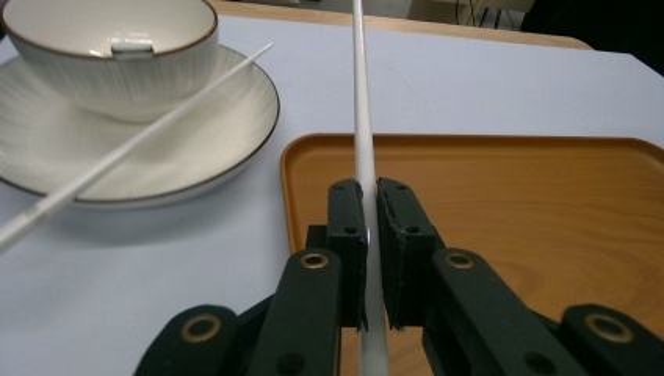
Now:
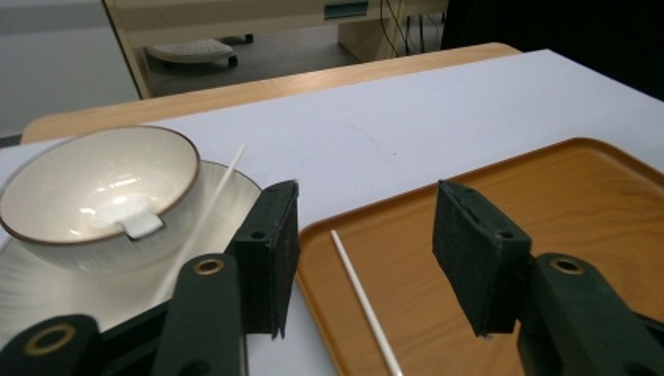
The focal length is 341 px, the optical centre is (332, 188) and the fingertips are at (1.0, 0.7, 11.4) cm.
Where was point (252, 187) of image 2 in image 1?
[269, 86]
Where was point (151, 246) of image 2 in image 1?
[140, 87]
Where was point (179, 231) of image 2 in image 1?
[174, 86]
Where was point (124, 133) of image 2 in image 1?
out of view
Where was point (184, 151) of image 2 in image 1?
[203, 17]
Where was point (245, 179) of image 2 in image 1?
[261, 74]
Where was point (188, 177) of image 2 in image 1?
[196, 36]
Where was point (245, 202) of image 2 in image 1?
[256, 96]
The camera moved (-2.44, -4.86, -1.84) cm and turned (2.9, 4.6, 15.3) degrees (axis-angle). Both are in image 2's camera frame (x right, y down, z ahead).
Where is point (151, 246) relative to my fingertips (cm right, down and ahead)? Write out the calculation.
Match in image 1: (140, 87)
Lens distortion: small
With the camera's turn undone = (140, 87) rotated by (-2.9, -4.6, -15.3) degrees = (86, 160)
Shift in y = 160 - 246 = -86 px
Pixels from centre = 160 - 188 = -28 px
Depth = (focal length × move down - pixels from centre × move ahead) / shift = (341 × (-4.86) - (-28) × (-1.84)) / (-86) = (-1657.26 - 51.52) / (-86) = -1708.78 / (-86) = 19.9 cm
Right of the camera = (x - centre x) × depth / focal length = (151 - 332) × 19.9 / 341 = -10.6 cm
Down from the camera = (y - centre y) × depth / focal length = (246 - 188) × 19.9 / 341 = 3.4 cm
From the fingertips = (right, down, depth) - fingertips = (-10.6, 3.4, 19.9) - (1.0, 0.7, 11.4) = (-11.6, 2.7, 8.5) cm
Between the fingers? no
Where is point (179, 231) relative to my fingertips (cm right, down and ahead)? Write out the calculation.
Match in image 1: (174, 86)
Lens distortion: small
With the camera's turn undone = (174, 86) rotated by (-2.9, -4.6, -15.3) degrees = (121, 150)
Shift in y = 150 - 231 = -81 px
Pixels from centre = 150 - 188 = -38 px
Depth = (focal length × move down - pixels from centre × move ahead) / shift = (341 × (-4.86) - (-38) × (-1.84)) / (-81) = (-1657.26 - 69.92) / (-81) = -1727.18 / (-81) = 21.3 cm
Right of the camera = (x - centre x) × depth / focal length = (179 - 332) × 21.3 / 341 = -9.6 cm
Down from the camera = (y - centre y) × depth / focal length = (231 - 188) × 21.3 / 341 = 2.7 cm
From the fingertips = (right, down, depth) - fingertips = (-9.6, 2.7, 21.3) - (1.0, 0.7, 11.4) = (-10.6, 2.0, 9.9) cm
Between the fingers? no
